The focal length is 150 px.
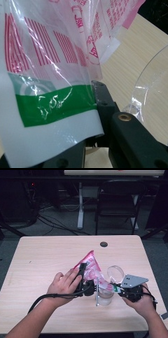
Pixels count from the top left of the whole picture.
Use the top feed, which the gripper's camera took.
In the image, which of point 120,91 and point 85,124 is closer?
point 85,124

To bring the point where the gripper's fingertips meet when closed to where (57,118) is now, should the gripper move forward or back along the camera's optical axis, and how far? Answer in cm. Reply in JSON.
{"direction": "back", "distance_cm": 4.1}

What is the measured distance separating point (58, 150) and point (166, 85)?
32.9 centimetres

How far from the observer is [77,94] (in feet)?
0.27

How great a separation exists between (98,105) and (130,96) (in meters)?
0.22

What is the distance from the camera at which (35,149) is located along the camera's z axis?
60 mm

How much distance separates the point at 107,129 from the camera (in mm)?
82

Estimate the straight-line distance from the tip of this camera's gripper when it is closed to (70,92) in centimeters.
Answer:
3.4

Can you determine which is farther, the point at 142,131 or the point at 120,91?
the point at 120,91

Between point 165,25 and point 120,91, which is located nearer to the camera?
point 120,91

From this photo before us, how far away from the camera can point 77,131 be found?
7.1cm

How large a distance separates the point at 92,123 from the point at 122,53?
1.055 ft

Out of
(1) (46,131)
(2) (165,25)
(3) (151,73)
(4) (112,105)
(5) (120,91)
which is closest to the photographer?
(1) (46,131)

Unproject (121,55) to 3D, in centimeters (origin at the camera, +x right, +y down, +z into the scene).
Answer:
(8.9, -7.0, 36.8)

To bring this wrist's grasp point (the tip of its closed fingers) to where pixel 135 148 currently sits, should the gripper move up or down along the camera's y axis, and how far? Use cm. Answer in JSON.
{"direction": "down", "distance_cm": 1.7}

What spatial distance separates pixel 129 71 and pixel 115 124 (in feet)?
0.92

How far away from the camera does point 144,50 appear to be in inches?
15.81

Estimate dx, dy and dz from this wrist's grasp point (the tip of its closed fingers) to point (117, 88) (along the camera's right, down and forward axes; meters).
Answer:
(0.060, 0.002, 0.183)

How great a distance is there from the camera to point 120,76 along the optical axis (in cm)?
32.0

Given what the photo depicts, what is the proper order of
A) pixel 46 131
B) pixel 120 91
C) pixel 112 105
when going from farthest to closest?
1. pixel 120 91
2. pixel 112 105
3. pixel 46 131

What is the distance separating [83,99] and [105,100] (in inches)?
0.62

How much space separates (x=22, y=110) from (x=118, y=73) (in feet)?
0.91

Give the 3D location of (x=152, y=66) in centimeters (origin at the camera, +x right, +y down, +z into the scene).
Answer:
(6.0, -1.5, 13.6)

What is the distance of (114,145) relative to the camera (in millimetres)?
76

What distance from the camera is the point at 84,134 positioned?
0.07 meters

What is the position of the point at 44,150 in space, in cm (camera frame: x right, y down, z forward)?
(-1.6, 2.7, 6.0)

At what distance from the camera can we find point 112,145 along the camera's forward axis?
77 millimetres
